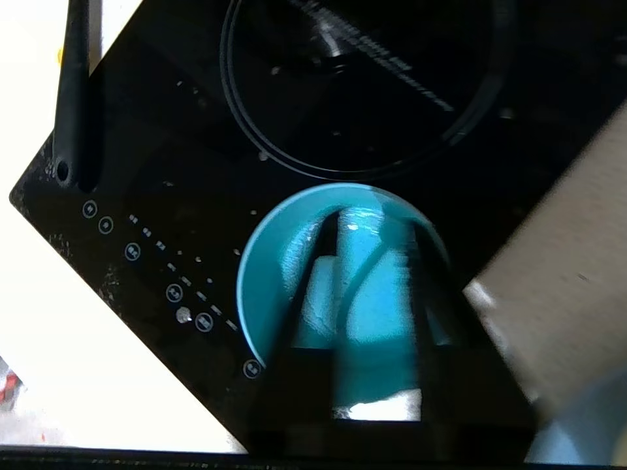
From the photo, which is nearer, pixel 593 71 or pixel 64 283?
pixel 593 71

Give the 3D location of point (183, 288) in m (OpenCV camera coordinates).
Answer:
(-0.090, 0.038, 0.300)

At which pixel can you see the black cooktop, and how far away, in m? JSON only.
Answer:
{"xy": [185, 196], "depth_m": 0.302}

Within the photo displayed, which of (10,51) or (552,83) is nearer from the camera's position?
(552,83)

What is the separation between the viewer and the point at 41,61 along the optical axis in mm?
342

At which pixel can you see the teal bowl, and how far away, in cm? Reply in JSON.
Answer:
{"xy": [277, 260], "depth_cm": 24.6}

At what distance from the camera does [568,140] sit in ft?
0.763

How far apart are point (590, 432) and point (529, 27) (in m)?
0.230

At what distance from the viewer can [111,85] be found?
320mm

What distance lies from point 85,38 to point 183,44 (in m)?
0.079

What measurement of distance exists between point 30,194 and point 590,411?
411 mm

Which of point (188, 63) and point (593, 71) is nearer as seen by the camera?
point (593, 71)

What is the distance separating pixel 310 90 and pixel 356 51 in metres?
0.037

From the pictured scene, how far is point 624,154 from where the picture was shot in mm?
223

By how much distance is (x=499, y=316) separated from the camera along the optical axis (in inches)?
9.46

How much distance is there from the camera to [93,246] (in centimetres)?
32.2

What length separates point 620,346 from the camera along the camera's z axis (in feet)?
0.723

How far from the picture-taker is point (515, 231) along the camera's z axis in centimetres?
23.9

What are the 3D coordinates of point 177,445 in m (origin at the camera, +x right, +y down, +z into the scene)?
(-0.096, 0.150, 0.301)
